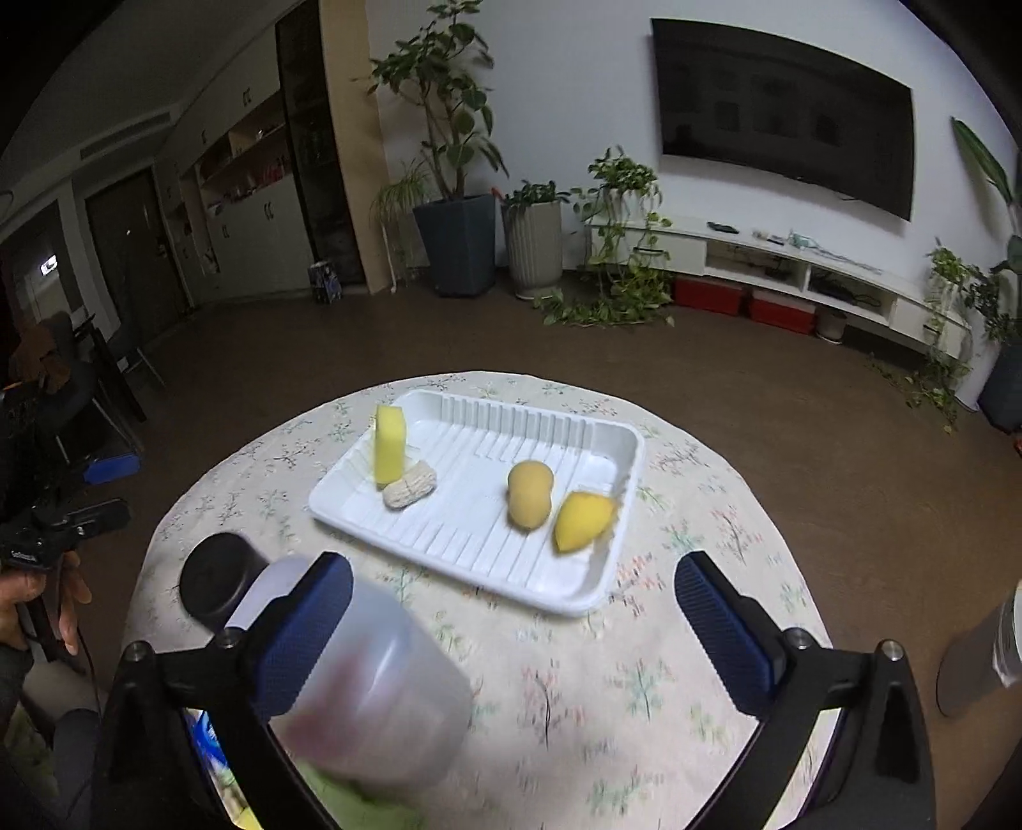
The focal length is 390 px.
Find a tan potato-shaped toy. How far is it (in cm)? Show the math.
Position in the image: (529, 492)
Edges: (526, 532), (532, 460)
Size in pixels = sqrt((532 - 526)^2 + (532 - 460)^2) = 72 px
True size: about 6.0 cm
Distance = focal length * true size / size in pixels = 390 * 6.0 / 72 = 32.5 cm
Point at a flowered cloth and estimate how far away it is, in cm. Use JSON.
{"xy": [607, 703], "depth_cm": 21.0}
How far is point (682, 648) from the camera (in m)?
0.230
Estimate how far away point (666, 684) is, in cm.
21.2
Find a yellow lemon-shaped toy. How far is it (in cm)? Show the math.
Position in the image: (583, 521)
Edges: (577, 551), (592, 492)
Size in pixels = sqrt((592 - 577)^2 + (551 - 492)^2) = 61 px
True size: about 4.7 cm
Distance = focal length * true size / size in pixels = 390 * 4.7 / 61 = 30.0 cm
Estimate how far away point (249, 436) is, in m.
1.322
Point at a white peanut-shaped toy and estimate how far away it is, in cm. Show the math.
Position in the image: (409, 490)
Edges: (384, 504), (434, 470)
Size in pixels = sqrt((434 - 384)^2 + (504 - 470)^2) = 60 px
True size: about 5.7 cm
Distance = focal length * true size / size in pixels = 390 * 5.7 / 60 = 37.0 cm
